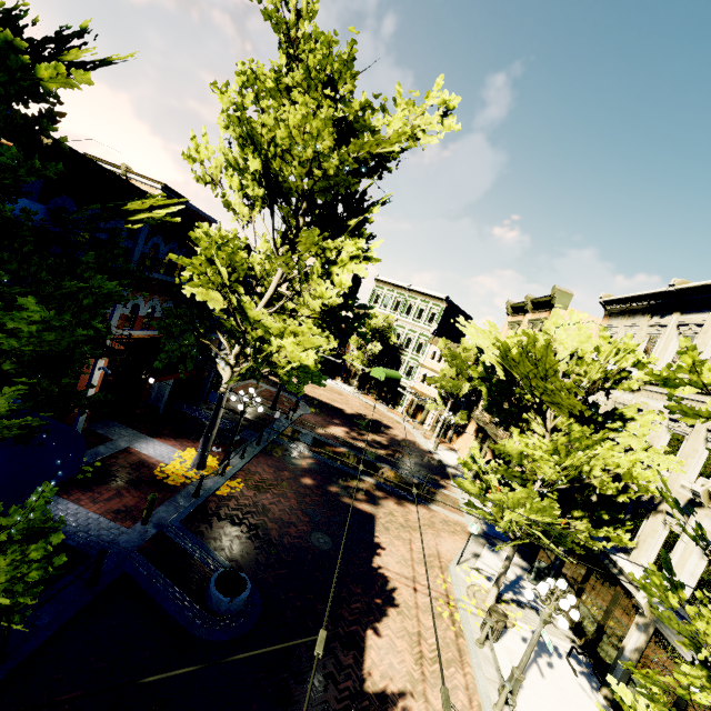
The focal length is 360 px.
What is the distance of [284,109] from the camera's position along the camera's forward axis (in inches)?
411

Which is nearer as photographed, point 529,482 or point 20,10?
point 20,10

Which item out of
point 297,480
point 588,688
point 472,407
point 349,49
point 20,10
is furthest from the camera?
point 472,407

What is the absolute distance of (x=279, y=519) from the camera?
44.7ft

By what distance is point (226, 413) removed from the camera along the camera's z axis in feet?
69.7

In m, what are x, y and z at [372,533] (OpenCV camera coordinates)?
(0.73, 7.60, 15.15)

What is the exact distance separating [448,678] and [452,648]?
1149mm

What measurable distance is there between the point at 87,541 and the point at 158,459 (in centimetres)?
488

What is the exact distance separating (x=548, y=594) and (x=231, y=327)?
40.1 feet

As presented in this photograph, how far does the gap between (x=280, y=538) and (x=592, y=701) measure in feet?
35.3

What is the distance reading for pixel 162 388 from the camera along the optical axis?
17672 mm

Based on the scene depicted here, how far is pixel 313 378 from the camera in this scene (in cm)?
1345

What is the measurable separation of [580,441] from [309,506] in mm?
10652

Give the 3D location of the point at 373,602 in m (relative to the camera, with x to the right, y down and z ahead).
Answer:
(0.59, 7.91, 11.38)

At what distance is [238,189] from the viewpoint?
13.9 m

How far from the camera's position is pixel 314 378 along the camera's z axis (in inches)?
530

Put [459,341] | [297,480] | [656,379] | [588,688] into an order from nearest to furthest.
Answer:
1. [656,379]
2. [588,688]
3. [297,480]
4. [459,341]

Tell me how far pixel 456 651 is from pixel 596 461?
720cm

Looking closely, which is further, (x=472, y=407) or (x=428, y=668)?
(x=472, y=407)

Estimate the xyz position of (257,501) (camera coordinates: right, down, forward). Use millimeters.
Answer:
(-3922, 5827, 14180)

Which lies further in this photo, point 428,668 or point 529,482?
point 529,482

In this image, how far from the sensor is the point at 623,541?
36.7ft

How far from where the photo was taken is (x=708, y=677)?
538cm
